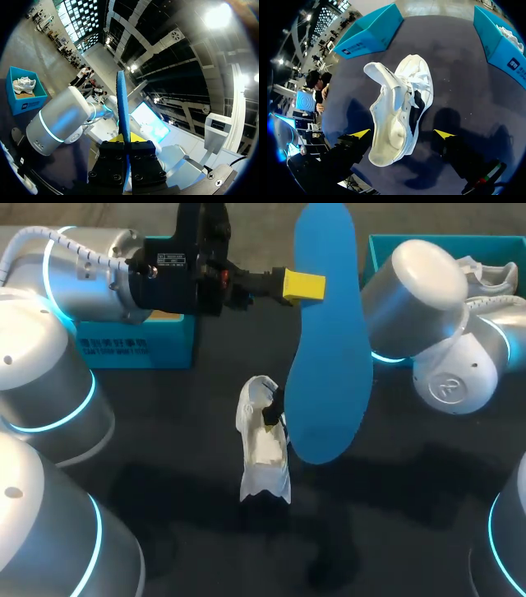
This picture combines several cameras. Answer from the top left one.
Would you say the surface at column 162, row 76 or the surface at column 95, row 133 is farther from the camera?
surface at column 162, row 76
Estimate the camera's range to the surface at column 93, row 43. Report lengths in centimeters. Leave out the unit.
669
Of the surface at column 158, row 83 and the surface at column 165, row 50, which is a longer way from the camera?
surface at column 158, row 83
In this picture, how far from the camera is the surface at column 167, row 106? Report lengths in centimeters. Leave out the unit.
621
